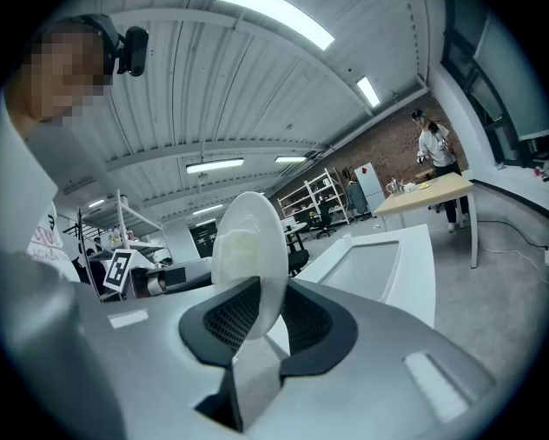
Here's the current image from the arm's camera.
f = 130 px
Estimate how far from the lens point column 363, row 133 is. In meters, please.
2.92 meters.
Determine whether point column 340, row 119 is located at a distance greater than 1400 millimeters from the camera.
Yes.
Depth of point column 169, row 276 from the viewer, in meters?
0.13 meters.
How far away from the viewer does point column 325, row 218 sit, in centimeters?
381 centimeters.
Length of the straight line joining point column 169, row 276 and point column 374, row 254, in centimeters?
65 centimeters.
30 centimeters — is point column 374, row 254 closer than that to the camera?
No.
